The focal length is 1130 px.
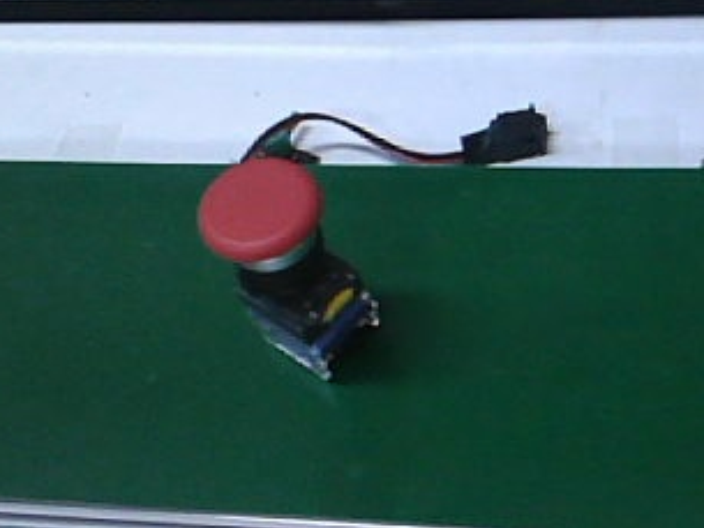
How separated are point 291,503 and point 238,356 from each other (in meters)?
0.063

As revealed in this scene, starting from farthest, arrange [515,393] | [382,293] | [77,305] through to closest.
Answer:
1. [77,305]
2. [382,293]
3. [515,393]

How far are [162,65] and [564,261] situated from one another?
0.291m

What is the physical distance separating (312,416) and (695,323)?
133mm

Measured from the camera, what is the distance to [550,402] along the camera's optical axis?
0.367 m

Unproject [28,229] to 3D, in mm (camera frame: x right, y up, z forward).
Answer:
(-125, 13, 465)

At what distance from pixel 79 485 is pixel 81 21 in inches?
13.15

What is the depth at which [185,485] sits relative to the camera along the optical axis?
381 millimetres

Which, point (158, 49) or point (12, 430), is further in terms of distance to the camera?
point (158, 49)

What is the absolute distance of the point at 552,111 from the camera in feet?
1.743

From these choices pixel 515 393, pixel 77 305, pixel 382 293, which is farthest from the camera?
pixel 77 305

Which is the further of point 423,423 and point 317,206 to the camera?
point 423,423

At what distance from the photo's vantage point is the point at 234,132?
0.571 meters

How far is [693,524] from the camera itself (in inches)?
12.99

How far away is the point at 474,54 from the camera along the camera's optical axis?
56.6cm

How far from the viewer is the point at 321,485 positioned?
0.369 m

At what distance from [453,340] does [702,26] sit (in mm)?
248

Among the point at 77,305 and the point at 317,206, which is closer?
the point at 317,206

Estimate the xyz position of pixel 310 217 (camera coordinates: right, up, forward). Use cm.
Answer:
(-1.2, 1.4, 34.3)

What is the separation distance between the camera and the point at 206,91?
59.3 centimetres

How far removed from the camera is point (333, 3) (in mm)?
606

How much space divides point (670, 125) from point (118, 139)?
10.62 inches

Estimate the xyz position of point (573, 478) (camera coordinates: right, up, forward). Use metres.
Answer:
(0.069, -0.067, 0.349)
